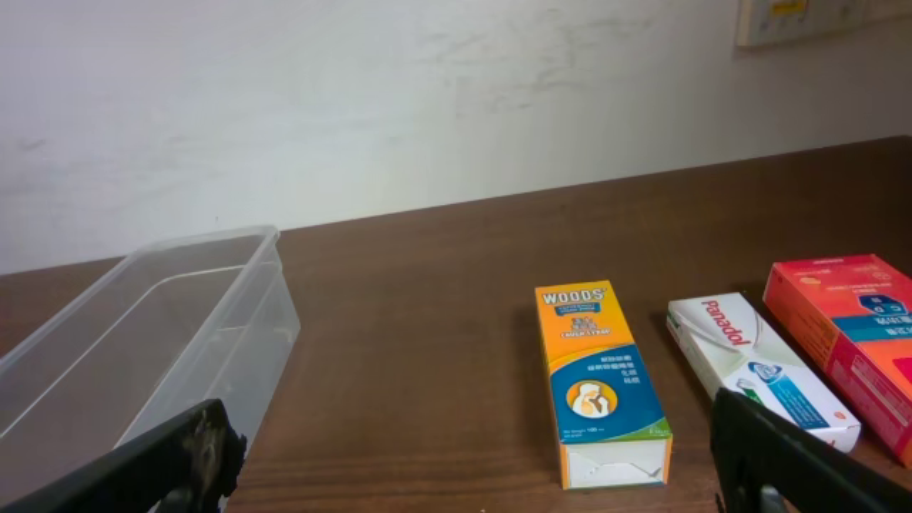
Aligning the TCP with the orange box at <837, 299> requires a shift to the right.
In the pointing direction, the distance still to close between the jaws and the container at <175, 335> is 11.1 inches.
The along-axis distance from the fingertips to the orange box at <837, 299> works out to 7.2 inches.
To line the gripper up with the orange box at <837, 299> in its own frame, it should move 9.6 inches right and 3.0 inches down.
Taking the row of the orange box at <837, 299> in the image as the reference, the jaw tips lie below it.
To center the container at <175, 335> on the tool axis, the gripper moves 10.2 inches left and 6.8 inches down.
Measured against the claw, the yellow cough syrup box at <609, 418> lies right.
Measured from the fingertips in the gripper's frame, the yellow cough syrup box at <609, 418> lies 3.2 inches right, 4.1 inches down and 4.4 inches forward.
